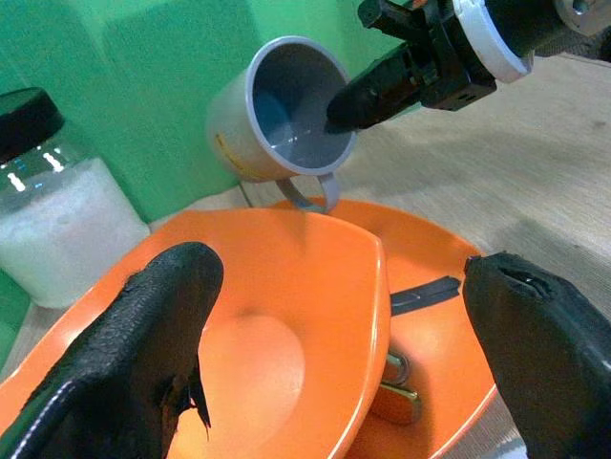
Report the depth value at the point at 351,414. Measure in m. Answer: I'd estimate 0.145 metres.
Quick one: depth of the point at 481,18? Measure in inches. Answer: Close to 6.6 inches.
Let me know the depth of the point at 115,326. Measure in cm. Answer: Its depth is about 6.3 centimetres.
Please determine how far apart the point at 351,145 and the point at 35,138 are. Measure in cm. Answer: Around 21.3 centimetres.
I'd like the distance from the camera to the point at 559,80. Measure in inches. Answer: Its depth is about 16.7 inches.
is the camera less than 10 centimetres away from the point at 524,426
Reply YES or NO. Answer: YES
